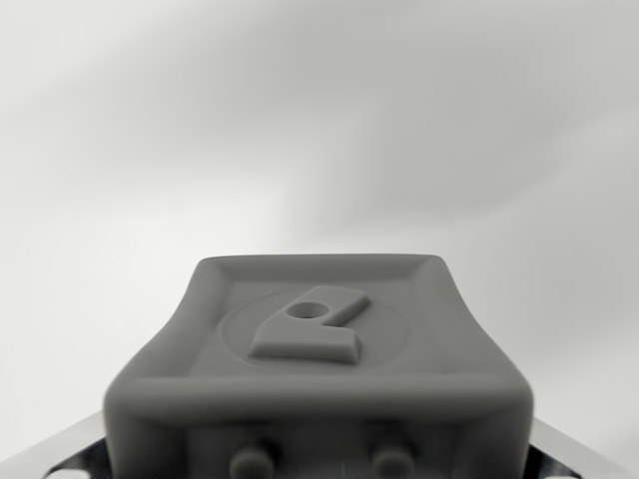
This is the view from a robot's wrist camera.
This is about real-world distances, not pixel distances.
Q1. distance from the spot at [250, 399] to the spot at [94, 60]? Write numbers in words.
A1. Seven inches

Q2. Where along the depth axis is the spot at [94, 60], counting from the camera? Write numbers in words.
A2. Eight inches

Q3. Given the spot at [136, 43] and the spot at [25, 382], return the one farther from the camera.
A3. The spot at [25, 382]

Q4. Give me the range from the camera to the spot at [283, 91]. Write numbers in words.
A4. Eight inches

